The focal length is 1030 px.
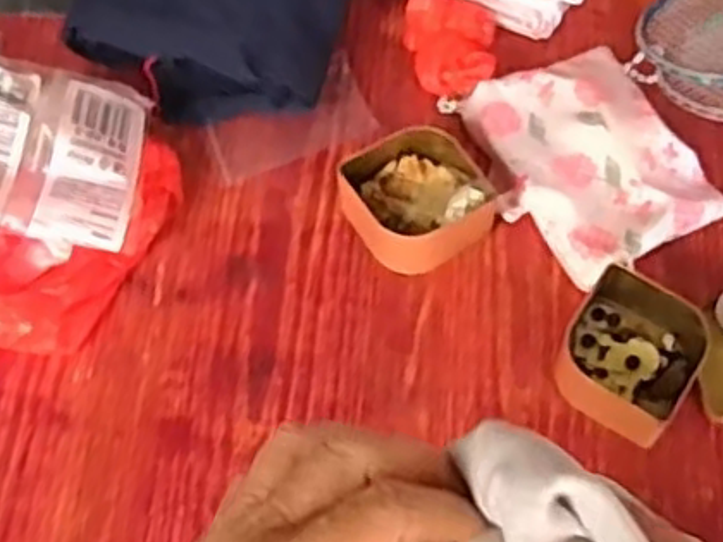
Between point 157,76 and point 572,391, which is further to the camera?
point 157,76

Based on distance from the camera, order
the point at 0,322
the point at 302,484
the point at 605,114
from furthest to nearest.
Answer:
the point at 605,114 > the point at 0,322 > the point at 302,484

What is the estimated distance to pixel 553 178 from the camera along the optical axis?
2.791 ft

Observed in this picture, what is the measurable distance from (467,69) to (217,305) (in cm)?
29.8

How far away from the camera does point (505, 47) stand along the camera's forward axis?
3.115 feet

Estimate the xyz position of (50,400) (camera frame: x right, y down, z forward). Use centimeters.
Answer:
(-24.6, 10.2, 81.9)

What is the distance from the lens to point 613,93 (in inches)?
34.59

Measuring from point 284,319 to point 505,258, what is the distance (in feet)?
0.62

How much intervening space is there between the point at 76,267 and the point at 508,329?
0.35 m

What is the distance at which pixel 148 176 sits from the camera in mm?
854

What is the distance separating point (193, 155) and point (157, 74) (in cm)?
7.7

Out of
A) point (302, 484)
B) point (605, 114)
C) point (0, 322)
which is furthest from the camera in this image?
point (605, 114)

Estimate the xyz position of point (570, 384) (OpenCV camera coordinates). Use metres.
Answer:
(0.164, 0.089, 0.805)

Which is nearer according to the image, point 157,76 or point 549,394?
point 549,394

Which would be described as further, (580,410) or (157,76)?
(157,76)

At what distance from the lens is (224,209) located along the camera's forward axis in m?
0.89

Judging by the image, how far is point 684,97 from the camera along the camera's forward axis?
864mm

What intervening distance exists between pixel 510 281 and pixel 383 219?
0.12 meters

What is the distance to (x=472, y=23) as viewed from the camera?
0.93 meters

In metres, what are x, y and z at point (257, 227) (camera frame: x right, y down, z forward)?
(-0.089, -0.037, 0.879)

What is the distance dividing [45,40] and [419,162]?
39.5cm

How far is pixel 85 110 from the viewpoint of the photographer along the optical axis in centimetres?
83.4

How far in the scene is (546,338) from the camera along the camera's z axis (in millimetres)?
824
